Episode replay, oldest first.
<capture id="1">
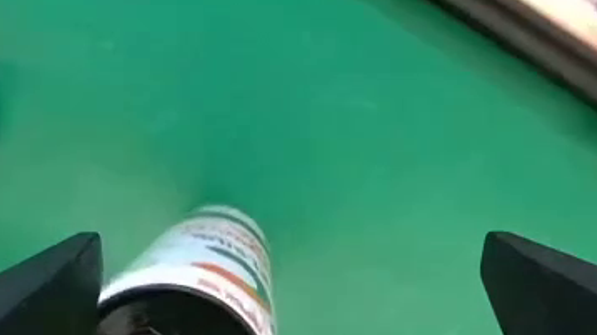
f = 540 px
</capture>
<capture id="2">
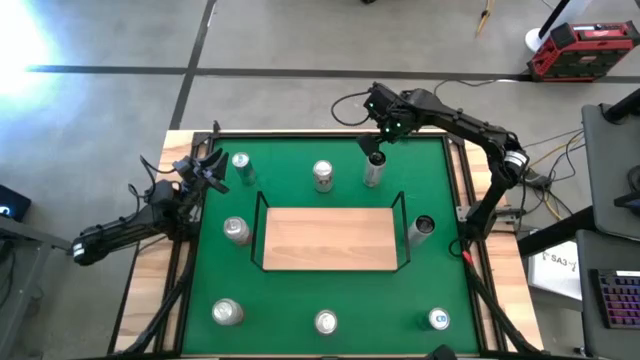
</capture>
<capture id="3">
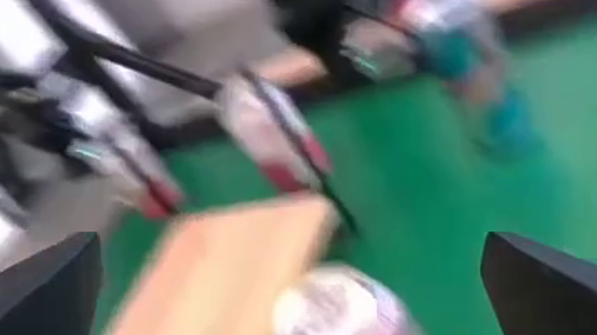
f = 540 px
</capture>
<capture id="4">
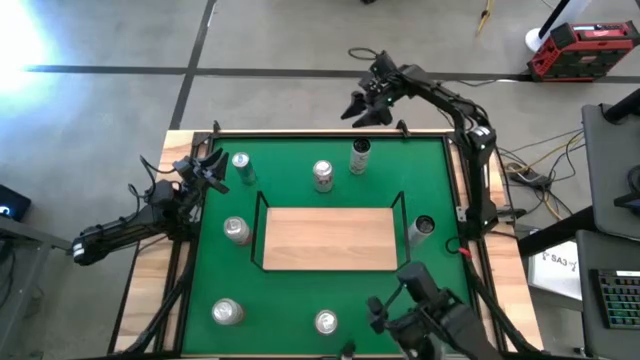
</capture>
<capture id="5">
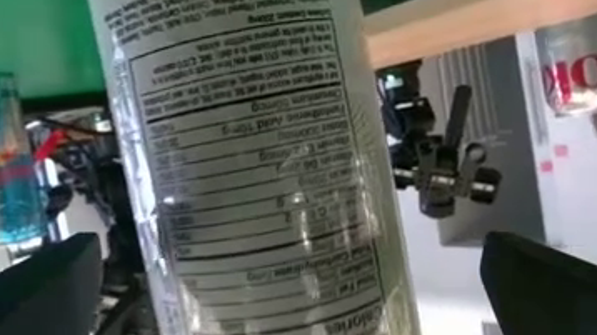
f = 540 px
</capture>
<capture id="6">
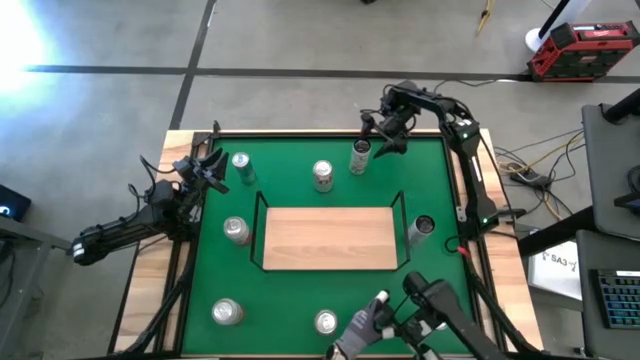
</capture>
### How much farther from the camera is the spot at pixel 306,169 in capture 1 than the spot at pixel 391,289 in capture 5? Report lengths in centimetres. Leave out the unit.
17.5

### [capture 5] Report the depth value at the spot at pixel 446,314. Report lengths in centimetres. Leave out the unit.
379.7

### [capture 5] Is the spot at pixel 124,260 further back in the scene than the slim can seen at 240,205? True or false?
True.

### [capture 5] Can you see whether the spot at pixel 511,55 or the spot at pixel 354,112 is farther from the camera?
spot at pixel 511,55

